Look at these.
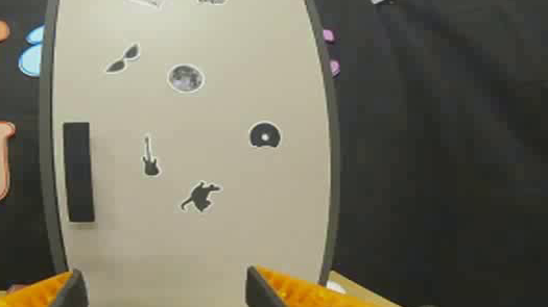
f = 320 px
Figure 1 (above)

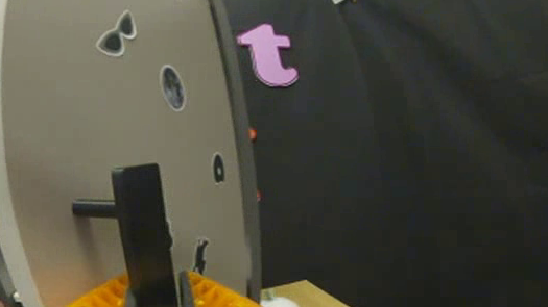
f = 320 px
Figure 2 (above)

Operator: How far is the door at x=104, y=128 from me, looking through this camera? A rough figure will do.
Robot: 14 cm
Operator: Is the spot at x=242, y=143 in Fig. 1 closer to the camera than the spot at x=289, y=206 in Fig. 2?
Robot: Yes
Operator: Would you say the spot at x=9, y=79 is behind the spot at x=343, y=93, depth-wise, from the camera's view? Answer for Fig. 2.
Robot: No
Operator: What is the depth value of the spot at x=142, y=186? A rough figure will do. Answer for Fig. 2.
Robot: 12 cm
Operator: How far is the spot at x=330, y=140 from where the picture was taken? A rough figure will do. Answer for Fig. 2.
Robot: 109 cm
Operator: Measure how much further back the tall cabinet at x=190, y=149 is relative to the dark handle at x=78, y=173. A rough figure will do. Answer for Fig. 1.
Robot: 6 cm
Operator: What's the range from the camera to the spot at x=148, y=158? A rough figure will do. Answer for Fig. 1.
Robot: 36 cm
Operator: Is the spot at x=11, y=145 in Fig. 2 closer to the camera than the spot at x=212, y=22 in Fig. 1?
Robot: Yes
